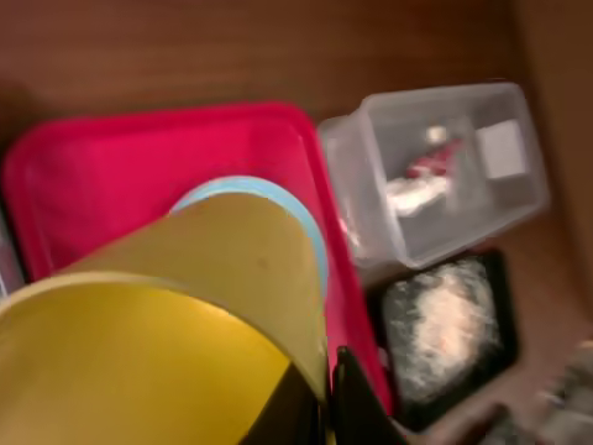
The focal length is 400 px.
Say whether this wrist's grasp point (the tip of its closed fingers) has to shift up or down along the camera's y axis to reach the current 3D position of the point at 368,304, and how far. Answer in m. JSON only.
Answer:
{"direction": "down", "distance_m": 0.068}

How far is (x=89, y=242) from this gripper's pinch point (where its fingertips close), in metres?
0.32

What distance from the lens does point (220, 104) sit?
428mm

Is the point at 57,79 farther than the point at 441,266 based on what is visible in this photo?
No

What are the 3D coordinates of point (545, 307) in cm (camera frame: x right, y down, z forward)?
(46.1, 15.7, 70.2)

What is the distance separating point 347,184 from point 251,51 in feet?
0.60

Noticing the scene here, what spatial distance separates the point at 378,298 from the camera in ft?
1.63

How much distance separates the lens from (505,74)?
2.360 ft

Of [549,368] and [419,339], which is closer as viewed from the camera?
[419,339]

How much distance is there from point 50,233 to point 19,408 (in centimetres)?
28.1

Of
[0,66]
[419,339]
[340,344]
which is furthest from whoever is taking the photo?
[419,339]

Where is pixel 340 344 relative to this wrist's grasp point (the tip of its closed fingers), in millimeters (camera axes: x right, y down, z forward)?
(45, 108, 370)

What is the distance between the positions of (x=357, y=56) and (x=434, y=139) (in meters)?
0.16

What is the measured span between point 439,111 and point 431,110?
0.03m

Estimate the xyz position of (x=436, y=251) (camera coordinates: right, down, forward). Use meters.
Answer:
(0.153, 0.032, 0.426)

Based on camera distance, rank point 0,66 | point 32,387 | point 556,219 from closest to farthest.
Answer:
point 32,387, point 0,66, point 556,219

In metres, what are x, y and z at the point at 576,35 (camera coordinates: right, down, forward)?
(0.527, -0.354, 0.709)

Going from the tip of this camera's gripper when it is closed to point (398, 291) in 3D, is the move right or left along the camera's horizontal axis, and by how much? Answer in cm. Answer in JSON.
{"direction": "right", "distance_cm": 12.8}

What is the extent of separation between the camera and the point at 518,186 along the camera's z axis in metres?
0.57

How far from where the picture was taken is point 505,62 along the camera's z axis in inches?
28.49

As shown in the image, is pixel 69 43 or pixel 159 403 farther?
pixel 69 43

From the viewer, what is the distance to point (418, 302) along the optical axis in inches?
21.02

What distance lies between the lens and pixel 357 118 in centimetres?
39.7

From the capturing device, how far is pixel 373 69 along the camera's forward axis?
1.794 feet

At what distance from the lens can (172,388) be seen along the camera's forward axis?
0.13 m

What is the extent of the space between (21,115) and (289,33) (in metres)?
0.29

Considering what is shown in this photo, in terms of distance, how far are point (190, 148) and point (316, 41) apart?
0.736 ft
